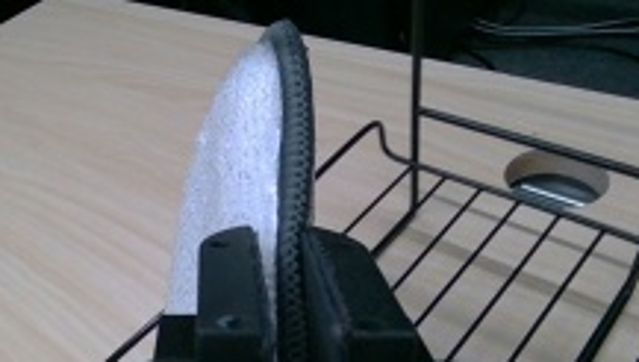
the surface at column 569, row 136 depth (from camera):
38.1 cm
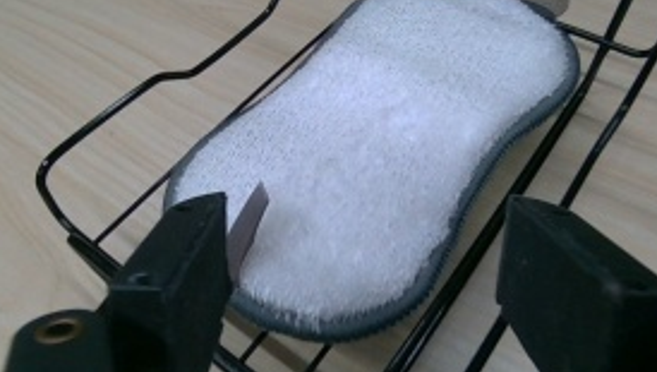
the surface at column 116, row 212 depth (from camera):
22.4 cm
